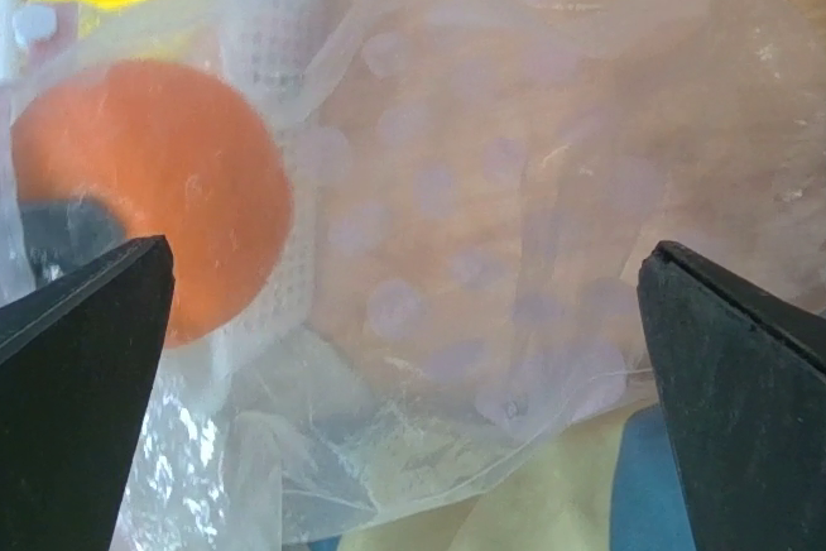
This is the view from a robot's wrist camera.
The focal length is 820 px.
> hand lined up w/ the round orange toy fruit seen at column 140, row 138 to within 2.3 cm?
Nope.
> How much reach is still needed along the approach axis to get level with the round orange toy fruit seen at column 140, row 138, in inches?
1.5 in.
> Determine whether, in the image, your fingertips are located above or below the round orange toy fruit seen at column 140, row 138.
Below.
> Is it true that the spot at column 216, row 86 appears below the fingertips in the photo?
Nope.
